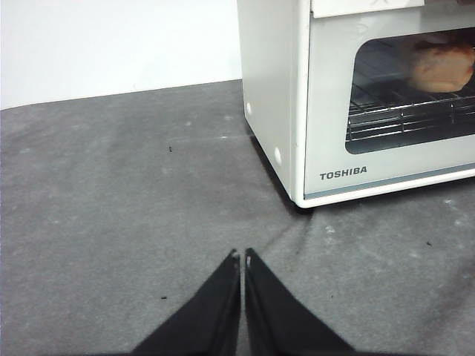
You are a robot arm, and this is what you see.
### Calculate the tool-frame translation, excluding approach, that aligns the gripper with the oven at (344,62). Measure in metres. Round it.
right by 0.07 metres; up by 0.06 metres

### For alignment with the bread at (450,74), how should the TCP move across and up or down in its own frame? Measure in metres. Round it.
right by 0.17 metres; up by 0.05 metres

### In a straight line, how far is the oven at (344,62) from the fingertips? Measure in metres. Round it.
0.16 metres

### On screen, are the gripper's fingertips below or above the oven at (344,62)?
below

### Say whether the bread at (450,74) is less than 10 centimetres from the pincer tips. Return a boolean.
false

